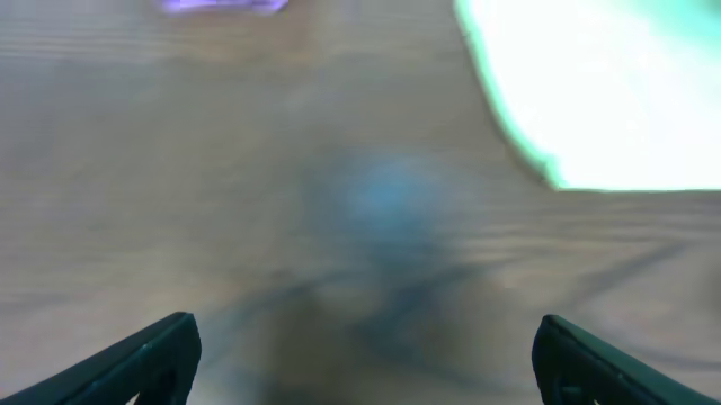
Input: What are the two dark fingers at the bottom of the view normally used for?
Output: Grasping and holding objects
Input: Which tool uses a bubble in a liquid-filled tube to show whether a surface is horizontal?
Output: A spirit level
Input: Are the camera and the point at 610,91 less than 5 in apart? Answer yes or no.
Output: No
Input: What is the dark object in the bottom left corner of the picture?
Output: It is one of the gripper's fingers.
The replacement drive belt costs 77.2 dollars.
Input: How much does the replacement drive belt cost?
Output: 77.2 dollars
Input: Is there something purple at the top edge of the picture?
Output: Yes, a small part of something purple shows at the top edge.
